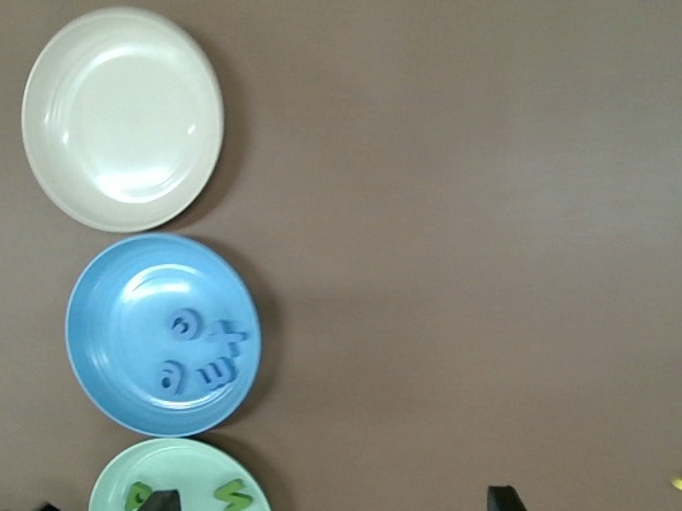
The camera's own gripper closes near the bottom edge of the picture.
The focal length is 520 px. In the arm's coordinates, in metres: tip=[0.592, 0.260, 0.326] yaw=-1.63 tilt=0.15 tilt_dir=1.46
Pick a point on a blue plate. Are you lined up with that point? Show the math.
Blue plate: pixel (163, 327)
Where the gripper would land: (408, 332)
Gap right in the picture: about -0.239 m
Gap up in the picture: about 0.003 m
Picture right, in the arm's axes = (cos(yaw), sin(yaw)) = (cos(-1.63), sin(-1.63)) = (-0.059, -0.998)
Picture up, in the arm's axes = (-sin(yaw), cos(yaw)) = (0.998, -0.059)
Move = gap right * picture right + gap up * picture up = -0.239 * (-0.059, -0.998) + 0.003 * (0.998, -0.059) = (0.017, 0.238) m
Target = tip + move = (0.592, 0.260) + (0.017, 0.238) = (0.609, 0.498) m
Length of the move = sqrt(0.017^2 + 0.238^2) = 0.239 m
Lined up (within 0.02 m)? 0.239 >= 0.02, so no
